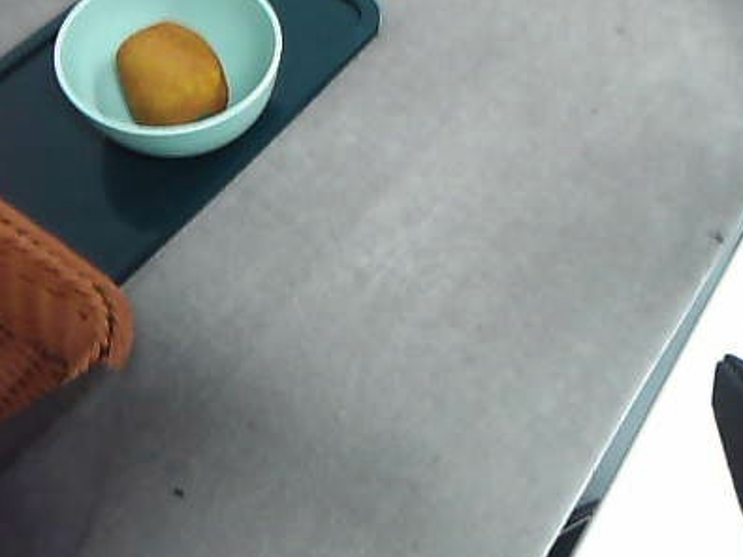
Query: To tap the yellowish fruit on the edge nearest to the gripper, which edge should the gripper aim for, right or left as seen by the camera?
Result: right
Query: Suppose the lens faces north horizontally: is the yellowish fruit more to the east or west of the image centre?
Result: west
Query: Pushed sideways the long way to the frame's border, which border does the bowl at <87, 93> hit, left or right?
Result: right
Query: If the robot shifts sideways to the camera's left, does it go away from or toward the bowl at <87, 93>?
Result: toward
